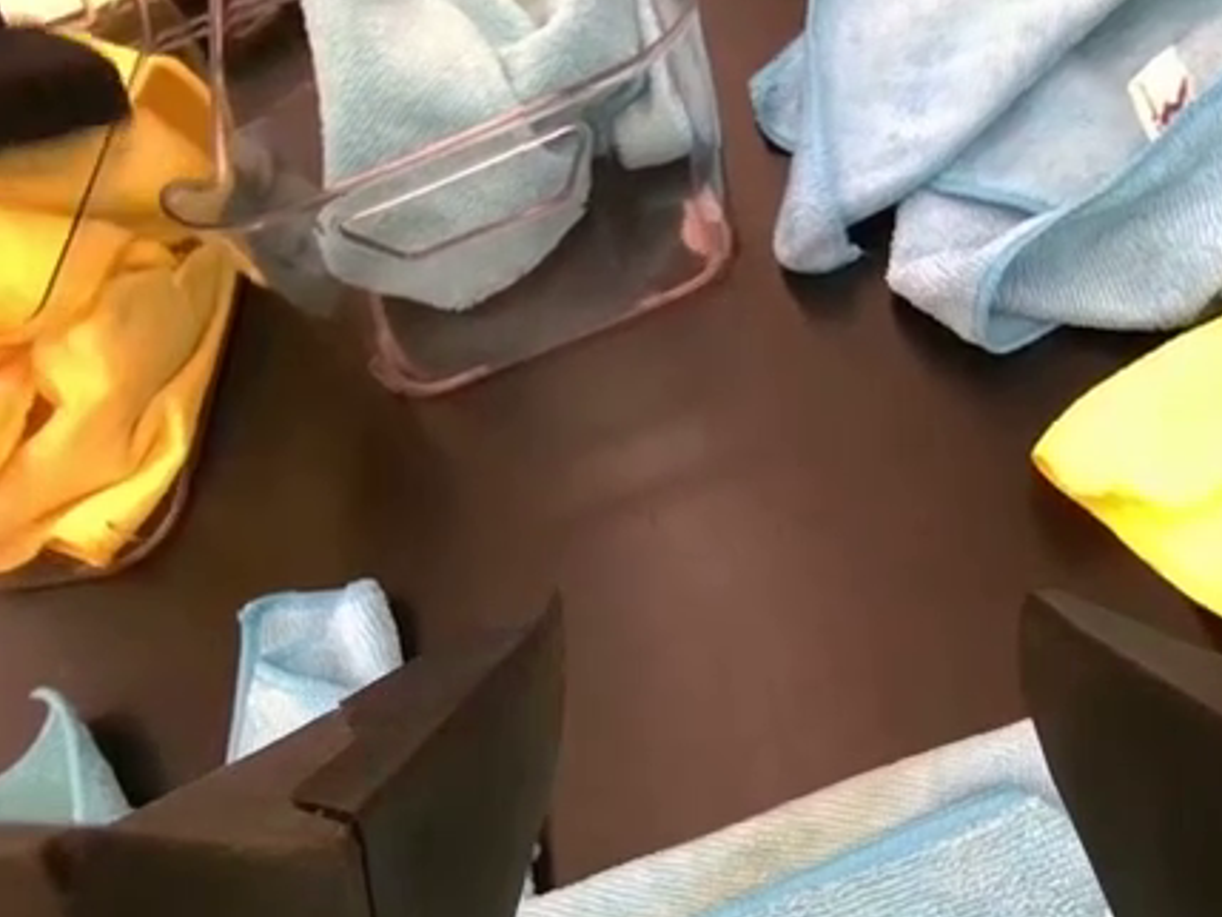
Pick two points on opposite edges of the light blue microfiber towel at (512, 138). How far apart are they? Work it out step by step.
True size: about 11.7 cm
Edges: (323, 138), (690, 138)
Size in pixels = 690 - 323 = 367 px
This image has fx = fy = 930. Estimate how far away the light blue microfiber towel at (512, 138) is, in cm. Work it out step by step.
Depth = focal length * true size / size in pixels = 930 * 11.7 / 367 = 29.6 cm
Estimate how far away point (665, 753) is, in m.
0.264
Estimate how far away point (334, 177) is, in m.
0.298
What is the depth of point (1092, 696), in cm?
8.9
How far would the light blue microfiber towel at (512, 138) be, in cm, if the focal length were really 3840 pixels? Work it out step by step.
Depth = focal length * true size / size in pixels = 3840 * 11.7 / 367 = 122.4 cm
